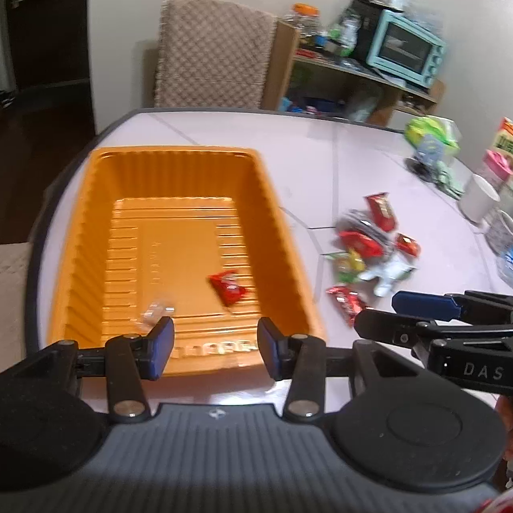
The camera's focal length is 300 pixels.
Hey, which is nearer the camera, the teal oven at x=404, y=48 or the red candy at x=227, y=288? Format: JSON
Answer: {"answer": "red candy"}
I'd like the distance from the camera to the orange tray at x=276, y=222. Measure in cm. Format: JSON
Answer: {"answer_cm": 30}
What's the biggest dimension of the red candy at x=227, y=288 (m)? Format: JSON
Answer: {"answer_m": 0.04}
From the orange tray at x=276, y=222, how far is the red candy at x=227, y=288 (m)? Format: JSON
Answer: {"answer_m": 0.08}
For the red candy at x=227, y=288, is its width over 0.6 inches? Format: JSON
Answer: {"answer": true}
